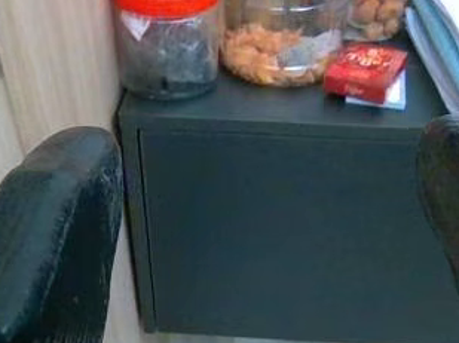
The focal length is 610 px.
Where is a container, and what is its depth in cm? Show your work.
Pixel: (167, 23)
Edge pixels: (115, 41), (219, 33)
Apparent span = √((219 − 115)² + (41 − 33)²) = 104 px
Physical span ≈ 9.9 cm
Distance from the camera = focal length × physical span ÷ apparent span = 610 × 9.9 ÷ 104 = 58.1 cm
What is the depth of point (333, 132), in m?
0.57
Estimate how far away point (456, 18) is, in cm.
61.5
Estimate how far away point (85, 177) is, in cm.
7.5
